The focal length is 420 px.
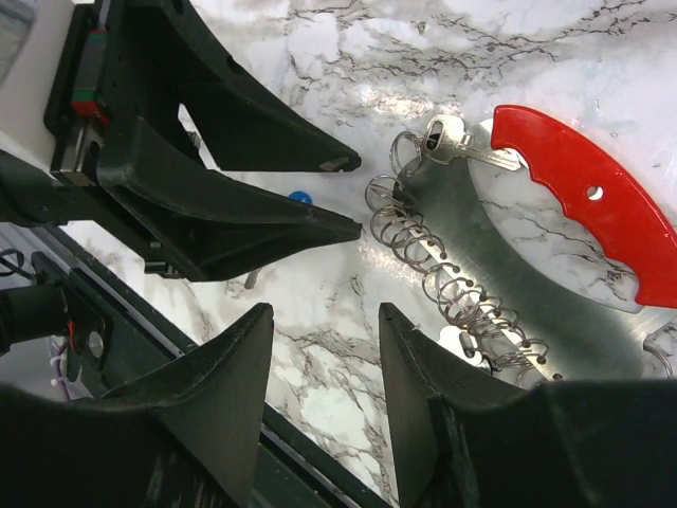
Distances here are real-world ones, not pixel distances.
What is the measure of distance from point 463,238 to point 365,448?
153mm

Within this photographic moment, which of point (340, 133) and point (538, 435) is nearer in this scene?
point (538, 435)

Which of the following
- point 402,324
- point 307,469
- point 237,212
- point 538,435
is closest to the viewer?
point 538,435

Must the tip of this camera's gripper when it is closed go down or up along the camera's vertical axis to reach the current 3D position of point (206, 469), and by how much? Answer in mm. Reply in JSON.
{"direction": "down", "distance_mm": 20}

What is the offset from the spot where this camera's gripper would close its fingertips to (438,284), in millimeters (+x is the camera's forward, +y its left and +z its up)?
(83, -60, 4)

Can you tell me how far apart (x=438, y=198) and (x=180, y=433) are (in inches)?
7.47

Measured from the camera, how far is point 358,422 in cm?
27.3

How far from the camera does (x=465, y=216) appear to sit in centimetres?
21.9

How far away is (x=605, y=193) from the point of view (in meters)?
0.179

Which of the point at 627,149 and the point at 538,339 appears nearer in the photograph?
the point at 627,149

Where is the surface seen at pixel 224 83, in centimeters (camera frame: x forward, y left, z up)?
(16.7, 4.7, 7.0)

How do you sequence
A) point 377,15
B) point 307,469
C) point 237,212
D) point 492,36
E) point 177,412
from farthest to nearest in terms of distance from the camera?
1. point 307,469
2. point 377,15
3. point 492,36
4. point 237,212
5. point 177,412

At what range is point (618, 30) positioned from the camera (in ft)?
0.573

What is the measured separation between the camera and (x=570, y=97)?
0.614ft

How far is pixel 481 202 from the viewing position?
0.702 ft

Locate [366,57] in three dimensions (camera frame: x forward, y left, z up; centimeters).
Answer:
(24.4, -1.5, 11.7)

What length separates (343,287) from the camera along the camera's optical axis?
269mm

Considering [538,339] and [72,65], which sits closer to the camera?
[72,65]

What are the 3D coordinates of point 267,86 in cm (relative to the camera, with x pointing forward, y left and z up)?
(29.0, 5.2, 11.9)

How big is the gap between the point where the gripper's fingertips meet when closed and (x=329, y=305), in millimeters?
129

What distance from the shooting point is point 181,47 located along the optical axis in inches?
5.96

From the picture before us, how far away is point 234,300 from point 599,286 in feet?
0.819

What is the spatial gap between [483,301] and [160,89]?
180 millimetres

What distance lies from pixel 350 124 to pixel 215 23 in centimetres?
15.3

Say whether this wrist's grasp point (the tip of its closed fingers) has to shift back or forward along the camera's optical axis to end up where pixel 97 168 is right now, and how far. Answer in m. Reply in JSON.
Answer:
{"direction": "back", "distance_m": 0.032}

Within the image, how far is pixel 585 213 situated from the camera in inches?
7.29

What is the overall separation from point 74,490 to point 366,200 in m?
0.215
